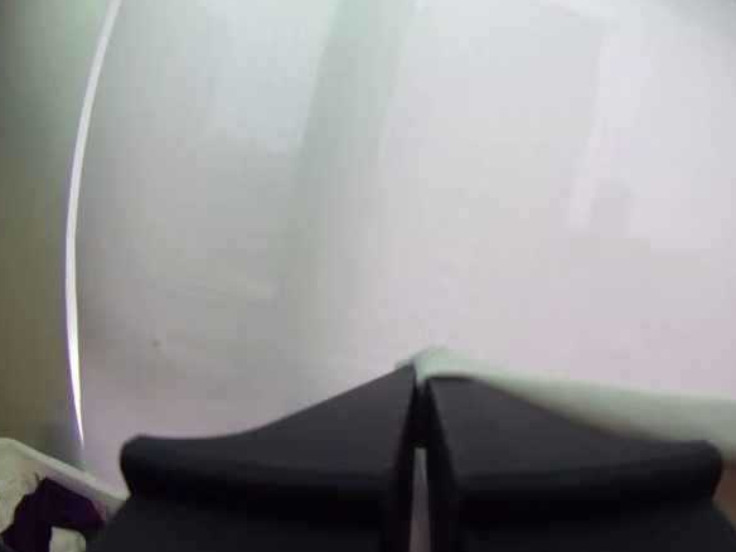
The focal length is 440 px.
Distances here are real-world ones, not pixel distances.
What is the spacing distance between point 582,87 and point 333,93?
0.436 m

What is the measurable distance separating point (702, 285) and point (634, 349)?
0.206 metres

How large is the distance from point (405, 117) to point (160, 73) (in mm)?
472

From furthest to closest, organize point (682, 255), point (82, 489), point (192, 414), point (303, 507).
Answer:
point (192, 414)
point (682, 255)
point (82, 489)
point (303, 507)

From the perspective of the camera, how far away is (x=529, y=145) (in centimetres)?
67.4

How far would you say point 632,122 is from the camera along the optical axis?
0.648 meters

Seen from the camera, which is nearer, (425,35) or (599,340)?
(425,35)

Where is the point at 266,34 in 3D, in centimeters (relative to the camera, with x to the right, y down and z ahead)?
(-18.8, -41.8, 66.5)

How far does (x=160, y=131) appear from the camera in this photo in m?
0.712

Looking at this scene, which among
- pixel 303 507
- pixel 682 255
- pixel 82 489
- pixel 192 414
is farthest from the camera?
pixel 192 414

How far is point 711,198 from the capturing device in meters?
0.661

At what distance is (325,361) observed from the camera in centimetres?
77.6

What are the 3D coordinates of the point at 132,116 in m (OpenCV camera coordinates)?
(-0.460, -0.298, 0.710)

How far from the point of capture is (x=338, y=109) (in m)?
0.685

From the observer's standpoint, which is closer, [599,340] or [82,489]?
[82,489]

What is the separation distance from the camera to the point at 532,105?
0.659m

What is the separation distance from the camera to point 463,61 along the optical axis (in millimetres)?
653

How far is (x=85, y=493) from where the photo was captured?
56.0 centimetres

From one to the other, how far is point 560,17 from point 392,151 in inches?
15.70

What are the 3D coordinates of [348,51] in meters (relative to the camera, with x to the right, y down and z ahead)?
(-0.041, -0.377, 0.663)

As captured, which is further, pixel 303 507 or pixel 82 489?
pixel 82 489

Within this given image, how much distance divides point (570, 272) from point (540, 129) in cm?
26.0

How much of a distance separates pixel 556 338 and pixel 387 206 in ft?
1.279
